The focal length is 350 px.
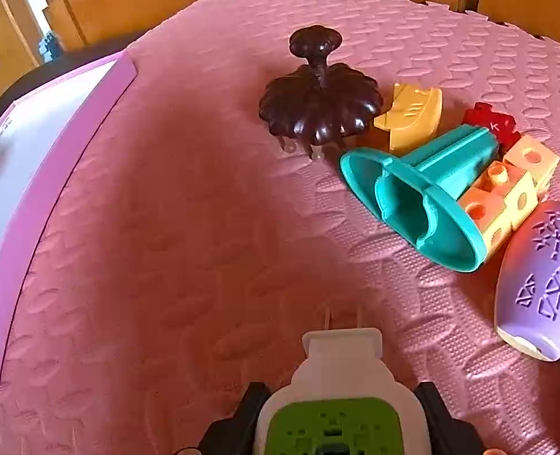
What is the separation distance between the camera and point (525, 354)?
0.350 feet

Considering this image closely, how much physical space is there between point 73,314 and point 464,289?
191 millimetres

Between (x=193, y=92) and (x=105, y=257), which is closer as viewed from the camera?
(x=105, y=257)

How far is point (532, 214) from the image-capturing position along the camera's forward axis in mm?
116

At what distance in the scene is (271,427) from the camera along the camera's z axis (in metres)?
0.078

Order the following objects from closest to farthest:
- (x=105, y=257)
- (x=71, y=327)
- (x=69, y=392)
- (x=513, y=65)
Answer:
1. (x=69, y=392)
2. (x=71, y=327)
3. (x=105, y=257)
4. (x=513, y=65)

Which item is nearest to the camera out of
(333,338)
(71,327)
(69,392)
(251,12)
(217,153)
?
(333,338)

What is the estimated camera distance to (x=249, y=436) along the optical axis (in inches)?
3.09

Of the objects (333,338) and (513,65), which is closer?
(333,338)

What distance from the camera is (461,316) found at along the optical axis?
12.2 cm

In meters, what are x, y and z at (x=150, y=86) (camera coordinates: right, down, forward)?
(-0.117, -0.128, 0.277)

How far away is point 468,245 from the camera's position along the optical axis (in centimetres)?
11.3

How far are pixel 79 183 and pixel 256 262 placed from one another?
0.158 metres

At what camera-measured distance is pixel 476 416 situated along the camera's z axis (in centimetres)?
9.8

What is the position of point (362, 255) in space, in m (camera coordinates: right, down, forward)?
(0.035, 0.012, 0.146)

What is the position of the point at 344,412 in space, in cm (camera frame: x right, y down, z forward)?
(1.5, 4.6, 7.7)

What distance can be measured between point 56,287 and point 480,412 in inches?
8.70

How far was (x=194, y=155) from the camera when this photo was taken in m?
0.206

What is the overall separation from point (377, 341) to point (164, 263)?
0.352ft

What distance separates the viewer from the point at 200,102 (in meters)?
0.242

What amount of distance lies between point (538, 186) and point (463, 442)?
4.18 inches

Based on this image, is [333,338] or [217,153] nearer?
[333,338]

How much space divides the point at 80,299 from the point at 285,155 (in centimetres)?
13.5
